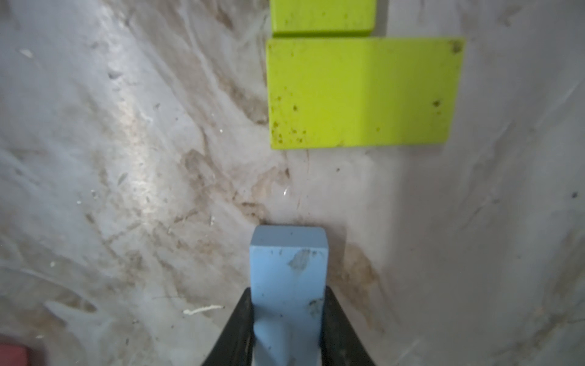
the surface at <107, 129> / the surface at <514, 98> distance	155mm.
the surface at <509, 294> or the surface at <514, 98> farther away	The surface at <509, 294>.
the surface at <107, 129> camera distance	75mm.
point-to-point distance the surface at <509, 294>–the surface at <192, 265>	160mm.
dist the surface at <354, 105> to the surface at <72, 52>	94mm.
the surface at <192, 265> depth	92mm.
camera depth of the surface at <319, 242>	75mm.
